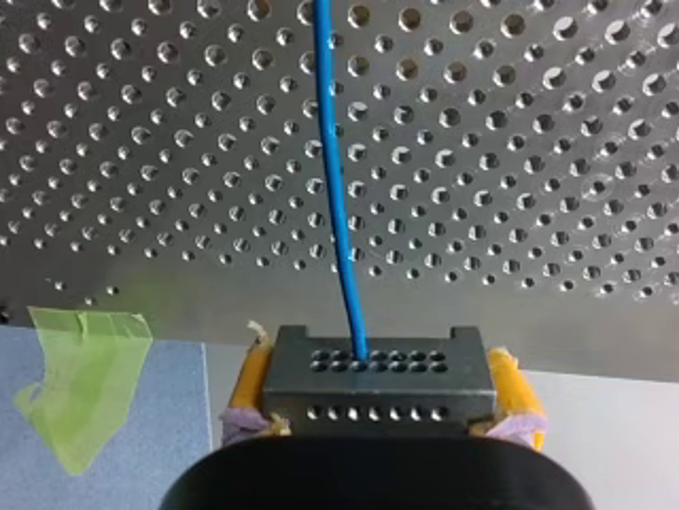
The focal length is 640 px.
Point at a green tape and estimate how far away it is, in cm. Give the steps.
Position in the image: (73, 406)
Edge pixels: (66, 471), (93, 312)
Size in the image = √((93 − 66)² + (471 − 312)²) = 161 px
True size ≈ 9.1 cm
Depth = focal length × true size / size in the image = 640 × 9.1 / 161 = 36.2 cm
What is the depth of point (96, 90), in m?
0.286
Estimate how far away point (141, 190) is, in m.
0.318
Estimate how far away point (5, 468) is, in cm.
51.6
